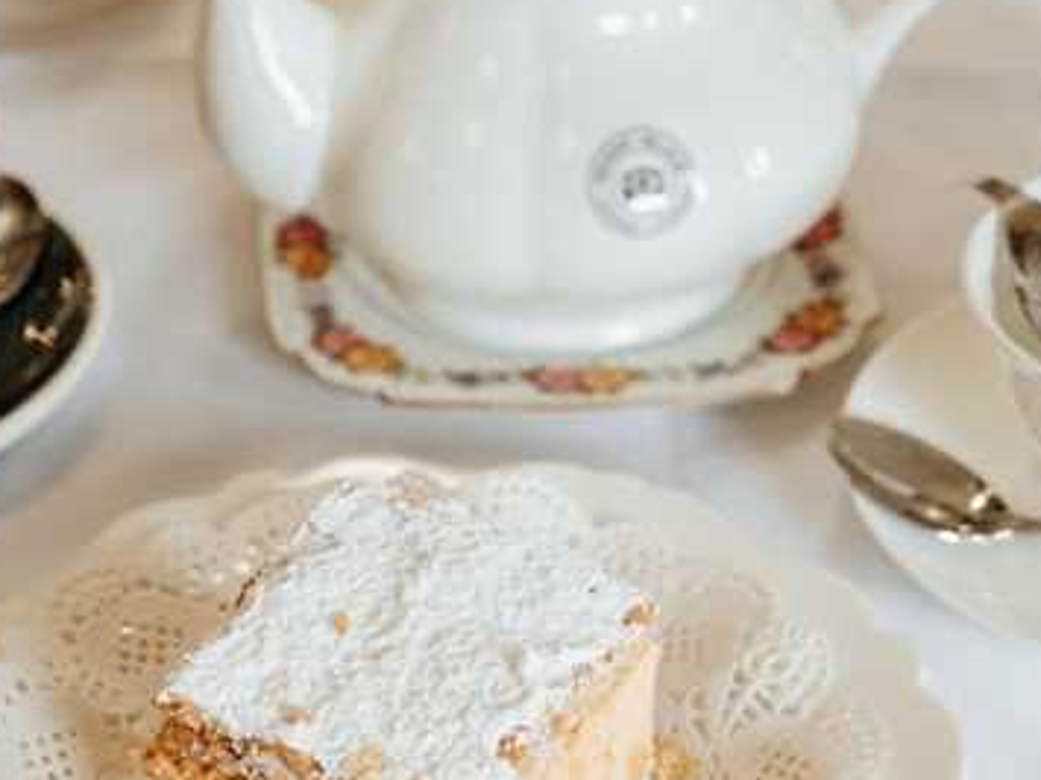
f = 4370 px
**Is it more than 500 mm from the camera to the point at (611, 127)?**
Yes

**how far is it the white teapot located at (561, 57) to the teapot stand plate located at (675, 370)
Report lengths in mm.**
86 mm

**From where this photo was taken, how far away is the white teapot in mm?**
1020 mm

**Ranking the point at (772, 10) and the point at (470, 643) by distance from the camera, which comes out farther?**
The point at (772, 10)

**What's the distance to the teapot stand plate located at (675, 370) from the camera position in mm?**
1051 mm

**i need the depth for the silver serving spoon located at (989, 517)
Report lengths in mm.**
995 mm

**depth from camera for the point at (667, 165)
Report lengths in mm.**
1027 mm

